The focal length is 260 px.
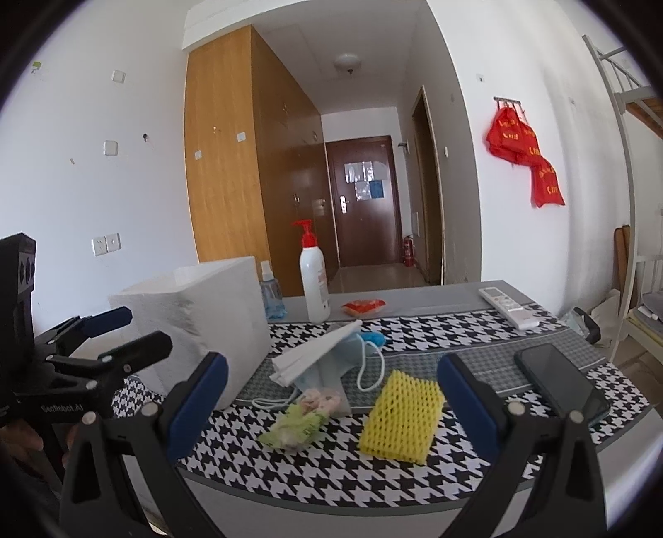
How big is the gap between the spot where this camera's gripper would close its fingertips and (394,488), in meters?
0.14

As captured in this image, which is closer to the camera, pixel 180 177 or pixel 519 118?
pixel 519 118

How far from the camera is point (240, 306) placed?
12.89 inches

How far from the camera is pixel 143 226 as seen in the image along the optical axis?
1139 mm

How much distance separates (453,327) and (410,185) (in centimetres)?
342.5

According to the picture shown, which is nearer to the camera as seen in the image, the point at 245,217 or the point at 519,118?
the point at 519,118

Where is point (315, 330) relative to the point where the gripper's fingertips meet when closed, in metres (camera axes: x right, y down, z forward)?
(-0.031, 0.053, 0.336)

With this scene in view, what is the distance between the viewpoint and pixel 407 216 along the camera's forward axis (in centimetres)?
369.6

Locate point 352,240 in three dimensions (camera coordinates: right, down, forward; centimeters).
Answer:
(31.5, -65.0, 394.3)

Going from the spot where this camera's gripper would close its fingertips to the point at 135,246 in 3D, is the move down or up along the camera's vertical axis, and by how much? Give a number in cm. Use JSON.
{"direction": "up", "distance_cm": 23.1}

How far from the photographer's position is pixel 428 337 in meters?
0.38

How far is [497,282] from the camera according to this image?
1.852 feet

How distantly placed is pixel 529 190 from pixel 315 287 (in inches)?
55.78

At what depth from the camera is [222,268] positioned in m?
0.30

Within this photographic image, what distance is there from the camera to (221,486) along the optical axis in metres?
0.16

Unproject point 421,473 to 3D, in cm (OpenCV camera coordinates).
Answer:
(7.7, 16.4, 16.2)

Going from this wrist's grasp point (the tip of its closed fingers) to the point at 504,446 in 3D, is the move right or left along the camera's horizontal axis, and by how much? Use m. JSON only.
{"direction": "right", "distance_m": 0.048}

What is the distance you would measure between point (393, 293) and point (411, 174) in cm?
303.1

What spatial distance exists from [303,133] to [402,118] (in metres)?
1.56

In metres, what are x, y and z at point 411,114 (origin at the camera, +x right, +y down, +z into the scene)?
(0.910, -1.907, 2.339)

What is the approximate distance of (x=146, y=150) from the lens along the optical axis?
107.4cm

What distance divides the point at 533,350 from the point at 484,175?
121.1 centimetres

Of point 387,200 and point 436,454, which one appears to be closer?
point 436,454

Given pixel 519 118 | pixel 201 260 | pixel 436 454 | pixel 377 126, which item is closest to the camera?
pixel 436 454

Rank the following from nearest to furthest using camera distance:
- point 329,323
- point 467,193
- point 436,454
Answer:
point 436,454 → point 329,323 → point 467,193

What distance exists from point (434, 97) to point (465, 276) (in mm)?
1391

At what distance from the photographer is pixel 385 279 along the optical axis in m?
3.23
